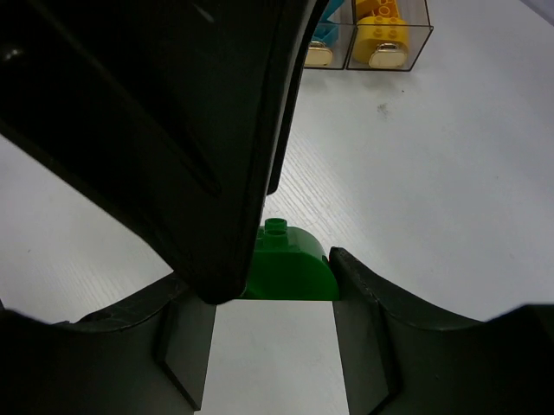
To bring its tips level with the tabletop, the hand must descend 18.4 centimeters.
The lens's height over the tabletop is 33.2 centimeters.
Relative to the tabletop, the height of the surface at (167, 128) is 27.1 centimeters.
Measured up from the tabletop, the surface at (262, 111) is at 27.5 centimeters.
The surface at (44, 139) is 27.3 centimeters above the tabletop.
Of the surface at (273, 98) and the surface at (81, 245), the surface at (273, 98) is higher.
